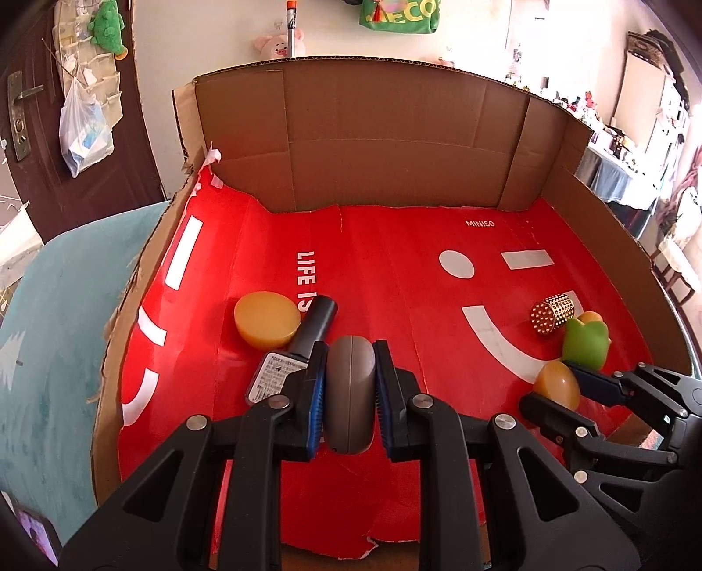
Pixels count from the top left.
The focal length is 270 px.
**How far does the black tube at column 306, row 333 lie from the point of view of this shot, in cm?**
Close to 14 centimeters.

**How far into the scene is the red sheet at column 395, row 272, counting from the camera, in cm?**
19 centimeters, roughly.

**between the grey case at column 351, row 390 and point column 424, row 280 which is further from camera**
The more distant is point column 424, row 280.

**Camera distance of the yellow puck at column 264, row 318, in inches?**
I'd estimate 6 inches.

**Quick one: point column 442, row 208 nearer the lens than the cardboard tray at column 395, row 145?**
no

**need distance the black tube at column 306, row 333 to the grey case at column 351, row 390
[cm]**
About 6 centimeters, straight-line.

